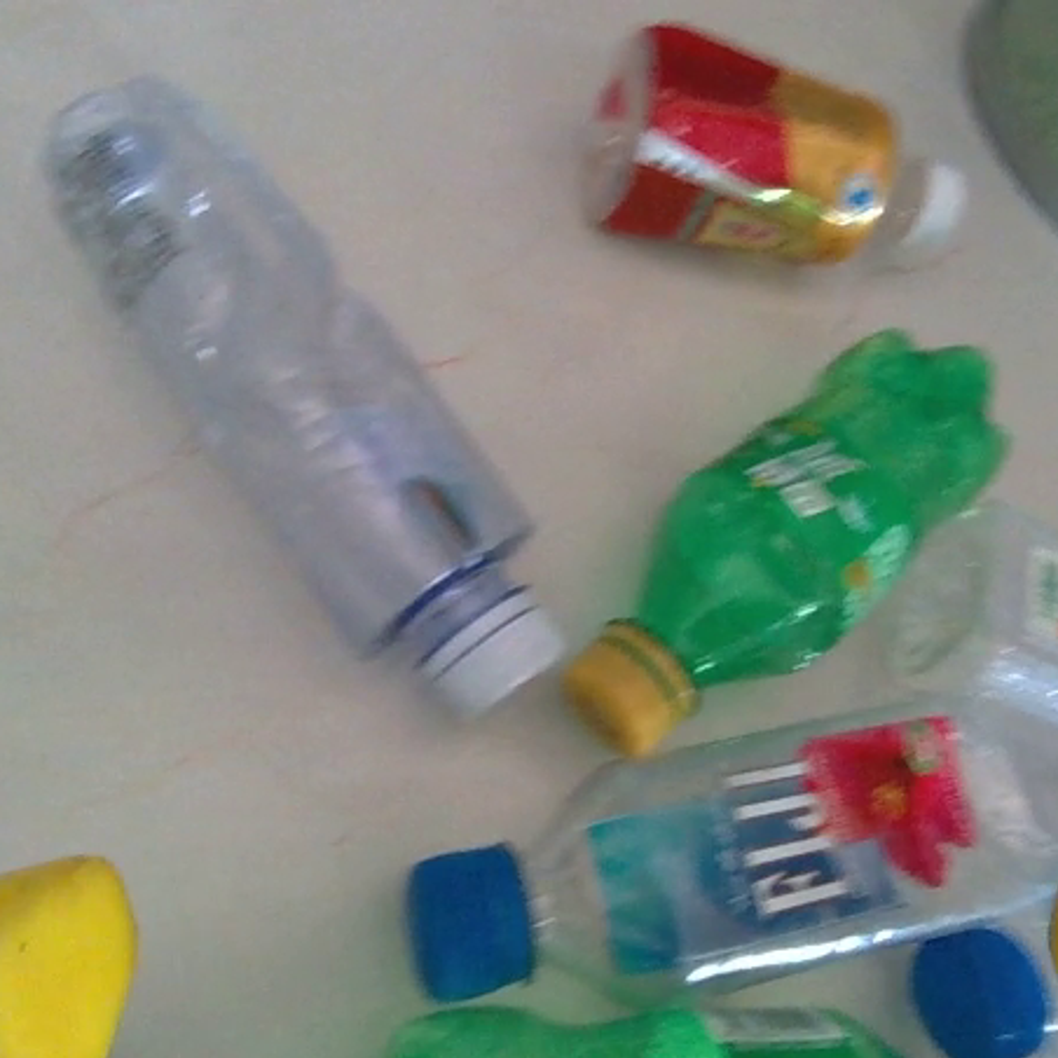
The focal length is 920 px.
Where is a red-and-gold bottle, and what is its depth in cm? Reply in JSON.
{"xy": [750, 153], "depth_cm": 29.0}
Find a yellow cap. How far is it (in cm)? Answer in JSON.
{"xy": [633, 686], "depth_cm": 22.3}
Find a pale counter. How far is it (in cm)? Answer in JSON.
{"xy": [36, 679], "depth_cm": 22.0}
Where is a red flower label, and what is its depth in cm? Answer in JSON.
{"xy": [902, 799], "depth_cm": 22.3}
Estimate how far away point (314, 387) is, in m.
0.22
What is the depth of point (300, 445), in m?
0.21
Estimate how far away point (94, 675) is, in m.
0.22
